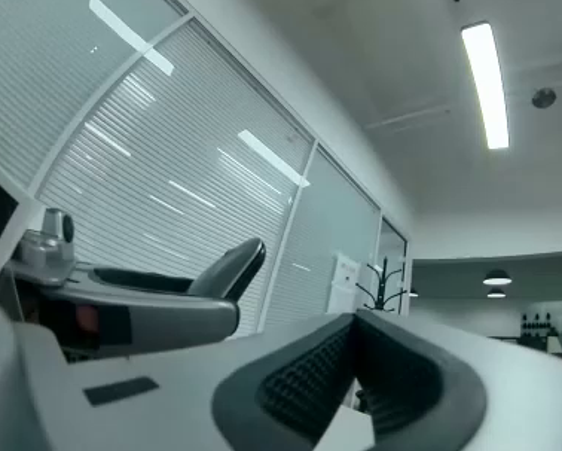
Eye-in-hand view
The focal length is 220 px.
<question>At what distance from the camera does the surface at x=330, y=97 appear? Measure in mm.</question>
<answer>Roughly 1710 millimeters</answer>
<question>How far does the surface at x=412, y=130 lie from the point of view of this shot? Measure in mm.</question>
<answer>Roughly 2346 millimeters</answer>
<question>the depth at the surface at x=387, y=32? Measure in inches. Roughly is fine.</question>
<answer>Roughly 57 inches</answer>
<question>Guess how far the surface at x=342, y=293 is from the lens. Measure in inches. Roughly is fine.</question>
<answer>Roughly 63 inches</answer>
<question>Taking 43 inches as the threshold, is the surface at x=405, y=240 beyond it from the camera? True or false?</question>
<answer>True</answer>
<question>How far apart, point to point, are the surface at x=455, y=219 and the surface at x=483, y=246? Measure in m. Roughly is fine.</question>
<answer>Roughly 0.54 meters</answer>
